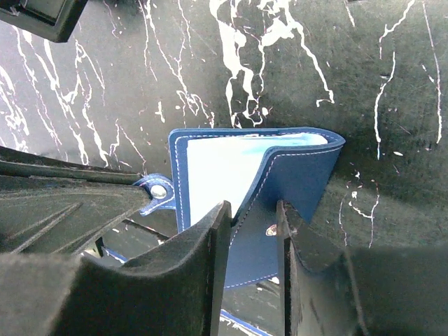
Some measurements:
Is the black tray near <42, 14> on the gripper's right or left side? Left
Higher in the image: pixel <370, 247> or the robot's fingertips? The robot's fingertips
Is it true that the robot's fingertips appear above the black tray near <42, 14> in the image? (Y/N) N
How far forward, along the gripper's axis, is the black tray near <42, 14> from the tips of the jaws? 11.3 cm
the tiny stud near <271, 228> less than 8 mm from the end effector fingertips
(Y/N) N
